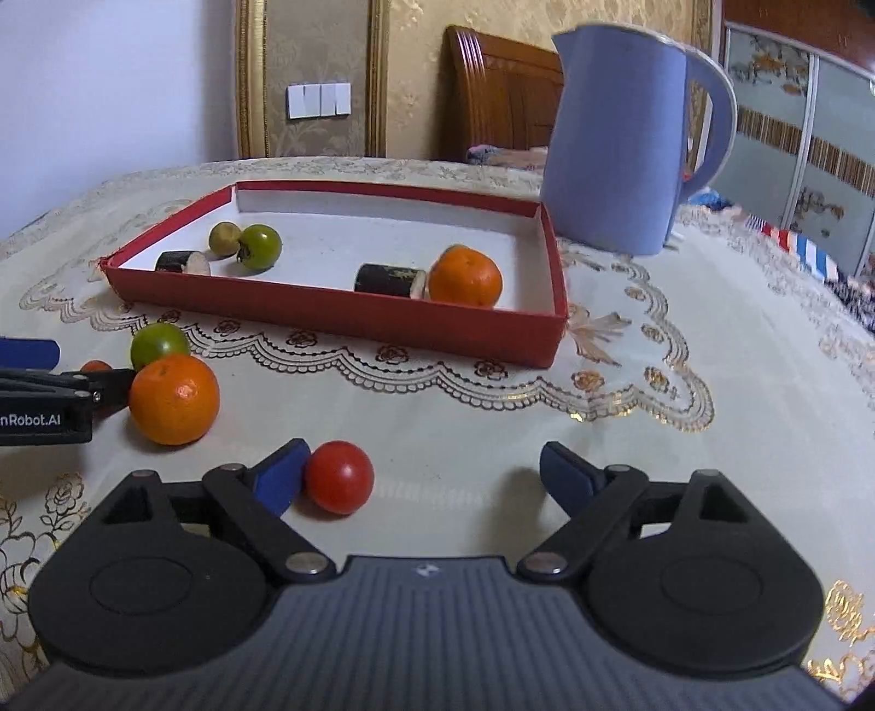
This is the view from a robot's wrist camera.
1. In a vertically flipped version of this photo, is the green fruit at (153, 342) on the right or left?
left
2. To nest the small red tomato at (338, 472) onto the green fruit at (153, 342), which horizontal direction must the small red tomato at (338, 472) move as the camera sees it: right or left?
left
3. Imagine wiping the image blank with a sideways stroke beginning at the left border. Does the orange at (174, 393) vanish ahead of the centre point?
yes
4. Which way should the wrist shift in the image, left or right, to go from hovering above the small red tomato at (338, 472) to hovering above the orange at (174, 393)?
left
